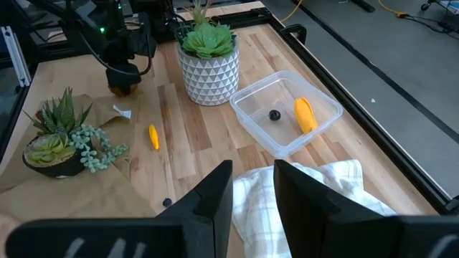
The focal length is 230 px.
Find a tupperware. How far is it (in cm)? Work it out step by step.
Location: (286, 112)
Edge pixels: (249, 133), (315, 87)
Apparent size = sqrt((315 - 249)^2 + (133 - 87)^2) = 80 px
Physical size: about 17.0 cm
Depth = focal length * physical size / apparent size = 230 * 17.0 / 80 = 48.9 cm
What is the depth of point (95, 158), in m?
0.415
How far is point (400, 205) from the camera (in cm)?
38.9
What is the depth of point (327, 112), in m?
0.483
